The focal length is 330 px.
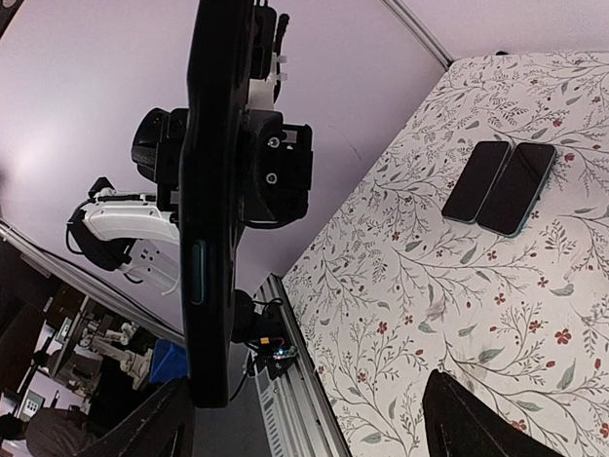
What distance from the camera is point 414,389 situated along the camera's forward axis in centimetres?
34.9

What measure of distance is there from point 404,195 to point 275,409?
44.7 centimetres

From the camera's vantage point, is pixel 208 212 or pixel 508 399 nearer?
pixel 208 212

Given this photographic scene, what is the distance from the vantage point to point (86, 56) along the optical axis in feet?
1.807

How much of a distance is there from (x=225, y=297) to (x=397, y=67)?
81.5 centimetres

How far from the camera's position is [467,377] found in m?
0.306

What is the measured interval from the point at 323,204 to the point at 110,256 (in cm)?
51.8

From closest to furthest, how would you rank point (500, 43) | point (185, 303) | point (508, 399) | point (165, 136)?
point (185, 303) < point (165, 136) < point (508, 399) < point (500, 43)

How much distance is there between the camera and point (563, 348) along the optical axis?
9.27 inches

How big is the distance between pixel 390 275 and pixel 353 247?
5.31 inches

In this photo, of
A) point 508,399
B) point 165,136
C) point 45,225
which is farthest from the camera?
point 45,225

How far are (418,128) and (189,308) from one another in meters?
0.687

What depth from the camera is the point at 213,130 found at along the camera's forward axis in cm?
7.8

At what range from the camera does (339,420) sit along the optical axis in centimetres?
40.6

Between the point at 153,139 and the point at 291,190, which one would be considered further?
the point at 153,139

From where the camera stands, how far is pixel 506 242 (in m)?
0.358

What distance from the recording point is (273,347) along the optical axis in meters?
0.599

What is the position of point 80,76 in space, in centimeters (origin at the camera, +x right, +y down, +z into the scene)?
(-49.3, -33.4, 56.3)

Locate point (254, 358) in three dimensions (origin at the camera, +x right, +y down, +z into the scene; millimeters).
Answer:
(-107, 280, 677)

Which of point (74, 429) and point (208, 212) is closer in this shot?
point (208, 212)

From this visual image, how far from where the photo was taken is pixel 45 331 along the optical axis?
3139 millimetres

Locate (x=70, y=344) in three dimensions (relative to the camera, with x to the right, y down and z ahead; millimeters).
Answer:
(-751, 373, 840)

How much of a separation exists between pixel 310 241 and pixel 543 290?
60.4 centimetres
